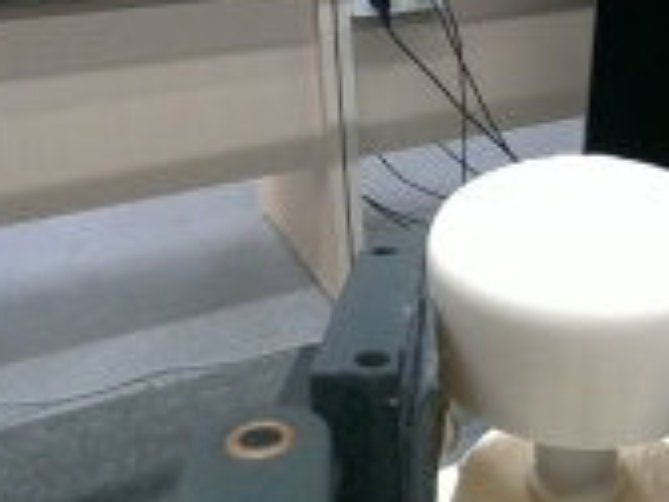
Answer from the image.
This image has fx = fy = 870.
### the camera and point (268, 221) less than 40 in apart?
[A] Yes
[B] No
[B]

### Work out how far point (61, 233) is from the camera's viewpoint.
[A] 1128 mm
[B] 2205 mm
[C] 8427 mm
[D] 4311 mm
[B]

